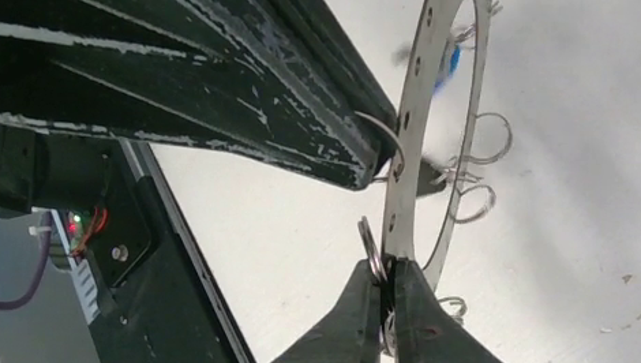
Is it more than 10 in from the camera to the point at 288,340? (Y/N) Y
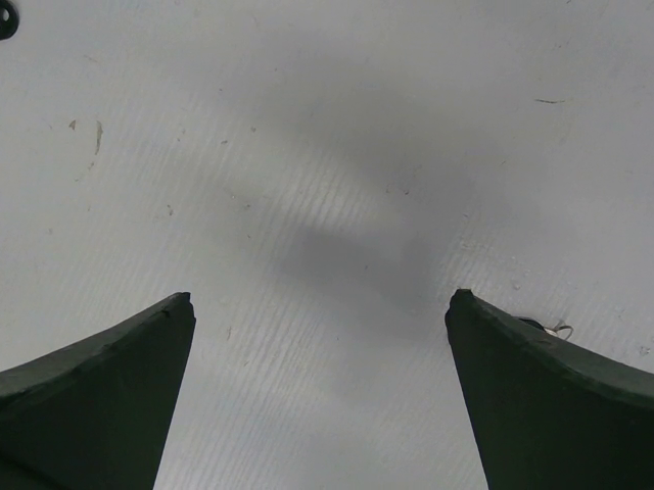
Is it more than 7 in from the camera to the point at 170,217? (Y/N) Y
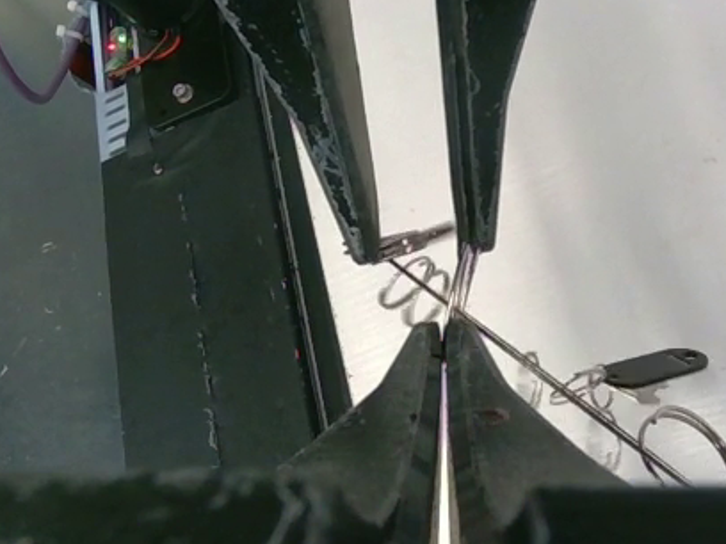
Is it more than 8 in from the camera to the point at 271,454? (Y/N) Y
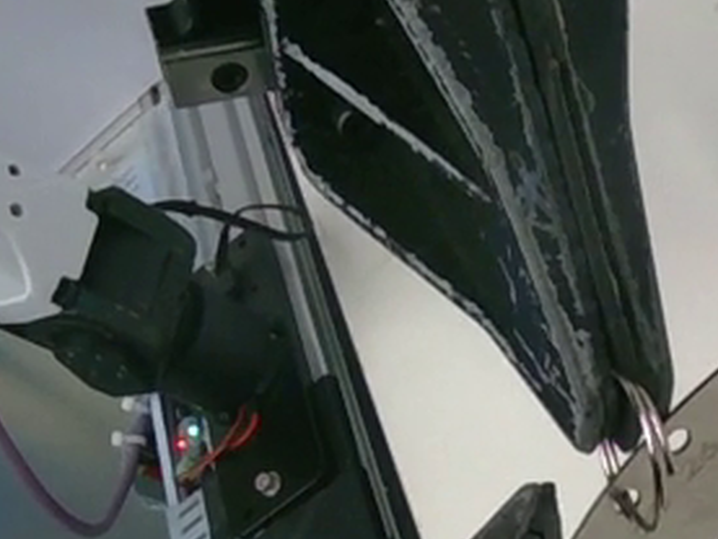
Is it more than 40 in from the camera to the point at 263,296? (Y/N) N
